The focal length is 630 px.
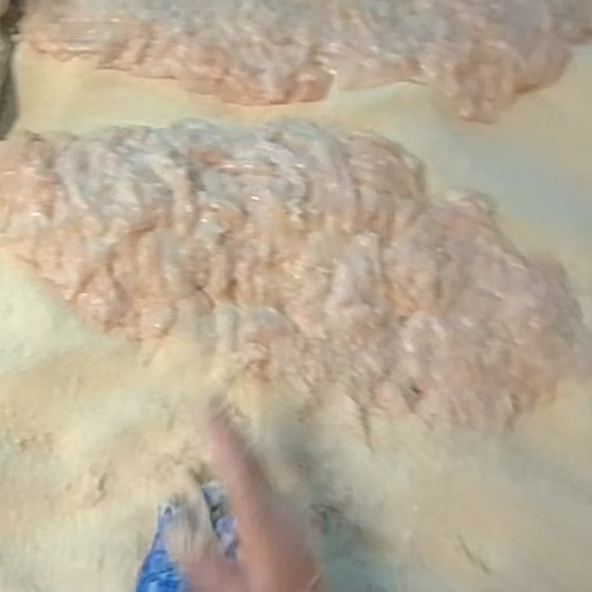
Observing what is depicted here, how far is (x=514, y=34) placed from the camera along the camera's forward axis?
688mm

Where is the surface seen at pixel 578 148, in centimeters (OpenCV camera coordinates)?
(28.4, -16.2, 71.9)

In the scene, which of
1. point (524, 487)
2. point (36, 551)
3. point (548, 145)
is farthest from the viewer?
point (548, 145)

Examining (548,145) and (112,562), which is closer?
(112,562)

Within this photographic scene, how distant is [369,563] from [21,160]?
421 mm

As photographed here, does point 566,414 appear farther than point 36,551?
Yes

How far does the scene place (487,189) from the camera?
657mm

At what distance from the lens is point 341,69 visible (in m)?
0.639

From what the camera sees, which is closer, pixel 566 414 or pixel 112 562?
pixel 112 562

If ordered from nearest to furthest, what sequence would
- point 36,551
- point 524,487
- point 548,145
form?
point 36,551 → point 524,487 → point 548,145

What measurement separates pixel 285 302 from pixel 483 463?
19.3 centimetres

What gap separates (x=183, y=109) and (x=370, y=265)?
0.772 feet

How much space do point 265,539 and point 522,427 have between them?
29.2 cm

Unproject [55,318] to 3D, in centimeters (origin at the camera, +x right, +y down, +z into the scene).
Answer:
(-20.0, 1.8, 50.3)

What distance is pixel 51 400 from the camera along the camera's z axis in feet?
1.648

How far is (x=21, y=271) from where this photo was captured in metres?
0.506

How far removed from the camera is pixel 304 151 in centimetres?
58.6

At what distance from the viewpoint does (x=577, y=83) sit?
2.347ft

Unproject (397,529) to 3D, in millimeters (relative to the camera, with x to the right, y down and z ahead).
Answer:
(66, 165, 528)

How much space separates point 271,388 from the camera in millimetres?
529

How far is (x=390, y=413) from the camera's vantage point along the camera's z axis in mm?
547

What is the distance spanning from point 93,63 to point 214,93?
0.127 metres

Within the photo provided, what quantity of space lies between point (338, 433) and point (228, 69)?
0.351 m
